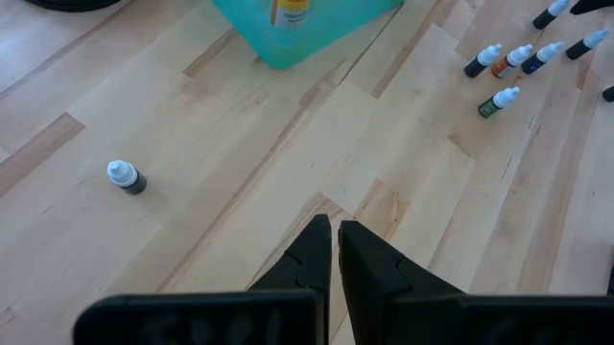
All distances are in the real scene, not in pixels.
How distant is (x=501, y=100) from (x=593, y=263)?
0.20 m

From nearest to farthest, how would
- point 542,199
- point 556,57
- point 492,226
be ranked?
1. point 492,226
2. point 542,199
3. point 556,57

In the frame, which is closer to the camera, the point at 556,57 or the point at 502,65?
the point at 502,65

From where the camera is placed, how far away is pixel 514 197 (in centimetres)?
34.1

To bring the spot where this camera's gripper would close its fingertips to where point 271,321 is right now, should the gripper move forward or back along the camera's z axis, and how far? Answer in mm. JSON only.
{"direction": "back", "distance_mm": 74}

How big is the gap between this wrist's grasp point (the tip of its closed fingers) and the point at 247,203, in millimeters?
182

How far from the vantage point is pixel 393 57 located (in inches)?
14.48

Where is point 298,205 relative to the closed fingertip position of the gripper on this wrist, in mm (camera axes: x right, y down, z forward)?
(-20, 9, 179)

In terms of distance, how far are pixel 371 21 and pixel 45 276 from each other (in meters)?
0.41

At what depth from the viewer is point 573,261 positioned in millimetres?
332

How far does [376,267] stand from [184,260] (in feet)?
0.73

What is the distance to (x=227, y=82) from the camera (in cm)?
31.2

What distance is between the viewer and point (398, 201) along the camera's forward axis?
311 millimetres

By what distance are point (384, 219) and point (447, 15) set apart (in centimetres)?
30.0

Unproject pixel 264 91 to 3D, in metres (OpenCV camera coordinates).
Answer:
(-0.046, -0.086, 0.318)

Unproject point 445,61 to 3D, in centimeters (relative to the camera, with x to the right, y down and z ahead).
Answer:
(16.9, -14.2, 38.4)

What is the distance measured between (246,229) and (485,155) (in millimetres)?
277

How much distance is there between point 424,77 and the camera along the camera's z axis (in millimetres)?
369

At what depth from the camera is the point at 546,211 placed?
345mm

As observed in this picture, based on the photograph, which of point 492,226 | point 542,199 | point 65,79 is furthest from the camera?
point 542,199

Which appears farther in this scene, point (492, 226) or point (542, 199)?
point (542, 199)

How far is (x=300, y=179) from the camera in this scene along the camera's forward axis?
297 mm

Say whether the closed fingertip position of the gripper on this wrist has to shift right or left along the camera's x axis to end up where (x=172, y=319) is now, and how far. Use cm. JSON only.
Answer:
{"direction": "left", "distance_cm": 2.6}

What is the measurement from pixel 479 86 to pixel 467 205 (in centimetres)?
15.9

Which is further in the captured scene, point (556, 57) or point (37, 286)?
point (556, 57)

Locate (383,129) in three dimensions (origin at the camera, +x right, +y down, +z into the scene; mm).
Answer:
(79, -49, 333)

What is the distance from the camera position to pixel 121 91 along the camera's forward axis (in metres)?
0.29
